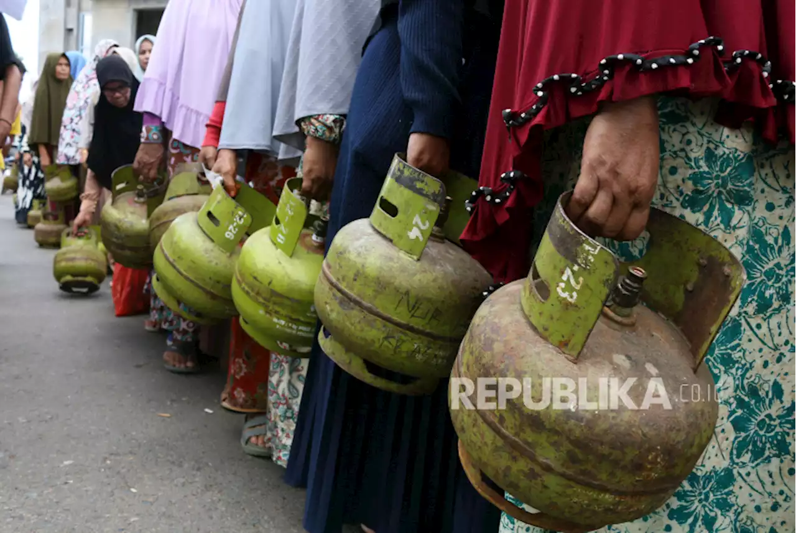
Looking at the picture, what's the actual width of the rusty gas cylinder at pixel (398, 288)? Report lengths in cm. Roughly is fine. around 24 centimetres
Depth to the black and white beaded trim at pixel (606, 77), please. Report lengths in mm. around 1417 millimetres
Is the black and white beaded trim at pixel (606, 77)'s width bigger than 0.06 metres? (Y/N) N
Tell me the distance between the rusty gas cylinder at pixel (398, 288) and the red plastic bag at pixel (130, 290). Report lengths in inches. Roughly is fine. around 132 inches
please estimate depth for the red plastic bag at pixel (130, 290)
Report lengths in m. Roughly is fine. around 4.90 metres
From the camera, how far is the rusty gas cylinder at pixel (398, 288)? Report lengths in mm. around 1724 millimetres
